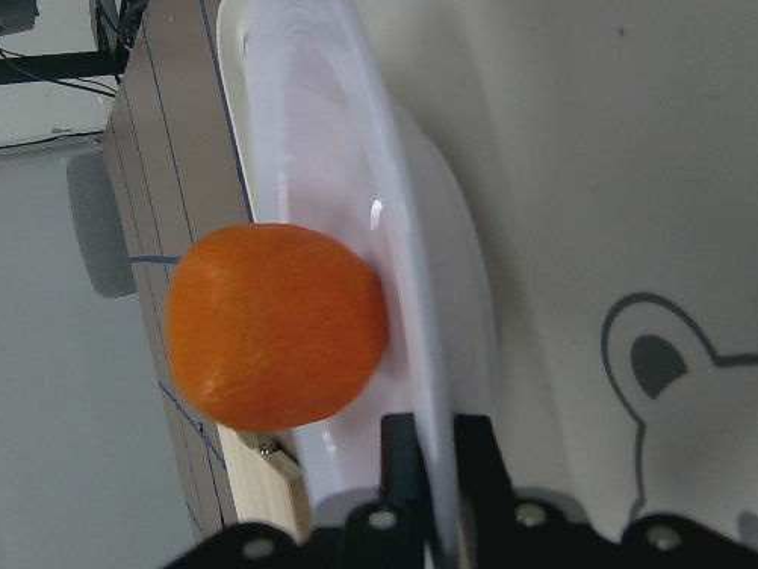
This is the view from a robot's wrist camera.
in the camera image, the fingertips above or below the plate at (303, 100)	below
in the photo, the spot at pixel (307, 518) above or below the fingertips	below
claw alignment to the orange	left by 3.8 cm, up by 2.6 cm
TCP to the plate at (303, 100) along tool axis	9.1 cm
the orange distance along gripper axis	1.7 cm
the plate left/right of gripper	left
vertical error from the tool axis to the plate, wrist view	up by 8.4 cm
